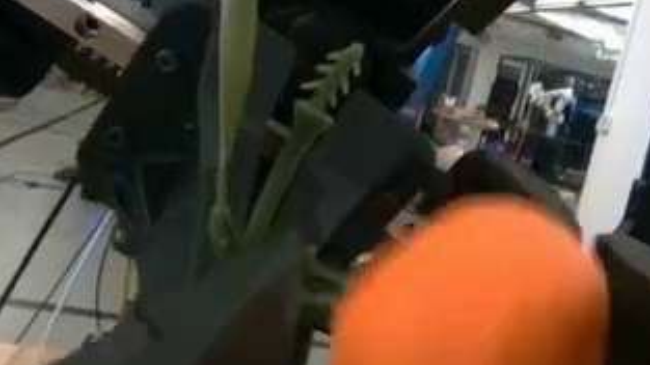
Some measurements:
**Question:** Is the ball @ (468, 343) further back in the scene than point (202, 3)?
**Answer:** No

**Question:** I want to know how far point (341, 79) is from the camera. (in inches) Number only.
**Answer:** 6.9

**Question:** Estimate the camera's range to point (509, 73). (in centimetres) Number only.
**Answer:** 448.8

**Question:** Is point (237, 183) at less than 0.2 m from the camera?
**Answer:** Yes

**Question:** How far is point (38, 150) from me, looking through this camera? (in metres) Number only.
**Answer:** 4.618

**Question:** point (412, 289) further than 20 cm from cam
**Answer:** No

